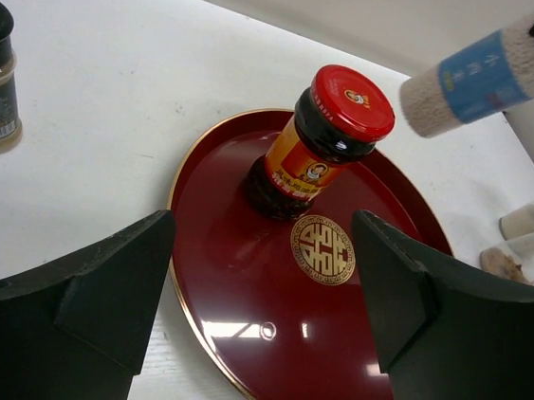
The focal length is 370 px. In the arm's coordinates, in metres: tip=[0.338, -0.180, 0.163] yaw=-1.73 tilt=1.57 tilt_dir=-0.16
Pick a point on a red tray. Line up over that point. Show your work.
Red tray: at (276, 315)
Spot straight below the gripper: (167, 324)
Gap right in the picture ≈ 0.081 m
Gap up in the picture ≈ 0.017 m
Picture right, in the arm's axes = (cos(yaw), sin(yaw)) = (cos(-1.73), sin(-1.73)) = (-0.159, -0.987)
Picture up, in the arm's axes = (-sin(yaw), cos(yaw)) = (0.987, -0.159)
Move = gap right × picture right + gap up × picture up = 0.081 × (-0.159, -0.987) + 0.017 × (0.987, -0.159) = (0.004, -0.083) m
New position = tip + move = (0.338, -0.180) + (0.004, -0.083) = (0.342, -0.263) m
Length of the move = √(0.004² + (-0.083)²) = 0.083 m
Lined up before moving (within 0.02 m)? 0.083 ≥ 0.02, so no
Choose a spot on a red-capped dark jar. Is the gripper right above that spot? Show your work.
Red-capped dark jar: at (343, 115)
Spot straight below the gripper: (167, 324)
Gap right in the picture ≈ 0.059 m
Gap up in the picture ≈ 0.098 m
Picture right, in the arm's axes = (cos(yaw), sin(yaw)) = (cos(-1.73), sin(-1.73)) = (-0.159, -0.987)
Picture up, in the arm's axes = (-sin(yaw), cos(yaw)) = (0.987, -0.159)
Move = gap right × picture right + gap up × picture up = 0.059 × (-0.159, -0.987) + 0.098 × (0.987, -0.159) = (0.087, -0.074) m
New position = tip + move = (0.338, -0.180) + (0.087, -0.074) = (0.425, -0.254) m
Length of the move = √(0.087² + (-0.074)²) = 0.114 m
Lined up (within 0.02 m)? 0.114 ≥ 0.02, so no
